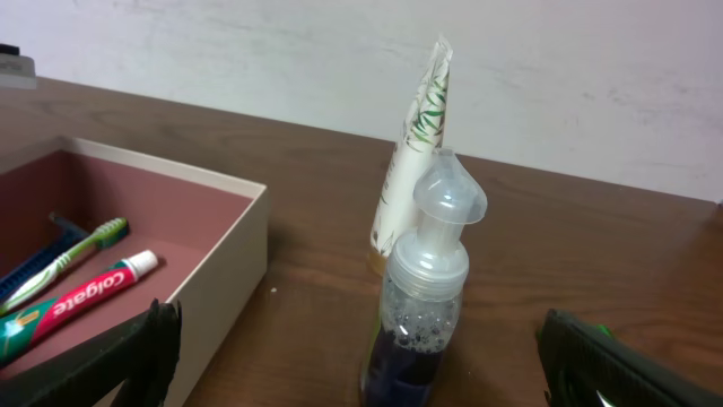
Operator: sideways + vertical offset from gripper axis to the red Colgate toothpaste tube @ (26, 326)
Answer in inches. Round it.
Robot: Left 9 in, down 4 in
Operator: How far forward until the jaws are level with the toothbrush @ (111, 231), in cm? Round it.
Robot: 20 cm
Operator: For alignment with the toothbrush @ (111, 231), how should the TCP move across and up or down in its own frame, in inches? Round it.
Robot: Left 8 in, down 3 in
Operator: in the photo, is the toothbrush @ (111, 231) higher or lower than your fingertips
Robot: Higher
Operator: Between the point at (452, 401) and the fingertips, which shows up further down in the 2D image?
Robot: The point at (452, 401)
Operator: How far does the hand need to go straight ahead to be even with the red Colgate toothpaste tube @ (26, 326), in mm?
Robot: 108 mm
